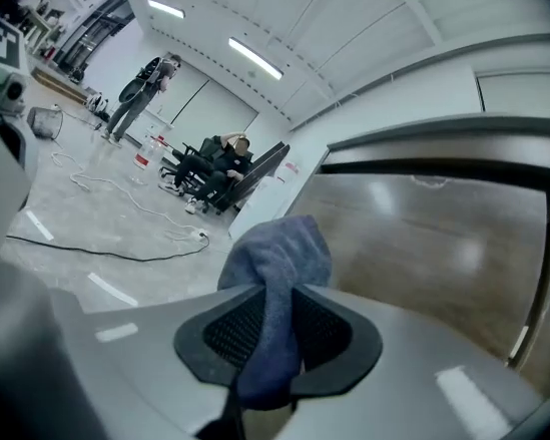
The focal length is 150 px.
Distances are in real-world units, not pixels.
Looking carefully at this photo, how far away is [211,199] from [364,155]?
95.16 inches

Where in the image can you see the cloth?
(276, 288)

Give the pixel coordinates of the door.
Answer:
(429,250)

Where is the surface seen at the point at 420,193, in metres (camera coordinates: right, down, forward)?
(0.154, -0.026, 0.119)

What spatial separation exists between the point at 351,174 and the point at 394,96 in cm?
169.1

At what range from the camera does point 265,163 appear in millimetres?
2469

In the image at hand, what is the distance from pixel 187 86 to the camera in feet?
8.783

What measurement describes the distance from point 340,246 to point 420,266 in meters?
0.095

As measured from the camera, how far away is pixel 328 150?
0.329 m

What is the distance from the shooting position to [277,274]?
0.337ft

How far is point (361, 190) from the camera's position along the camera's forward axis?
0.193 metres

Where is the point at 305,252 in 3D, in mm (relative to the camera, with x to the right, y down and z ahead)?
(24, 26, 117)

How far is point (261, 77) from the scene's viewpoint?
8.130 feet

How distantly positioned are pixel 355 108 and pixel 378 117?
2.146ft

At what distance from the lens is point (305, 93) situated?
2.332 meters

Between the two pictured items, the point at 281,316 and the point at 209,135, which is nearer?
the point at 281,316

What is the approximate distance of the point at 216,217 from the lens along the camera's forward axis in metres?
1.981

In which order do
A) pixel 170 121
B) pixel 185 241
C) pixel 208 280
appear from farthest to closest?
pixel 170 121 > pixel 185 241 > pixel 208 280

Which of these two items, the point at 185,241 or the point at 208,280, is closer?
the point at 208,280
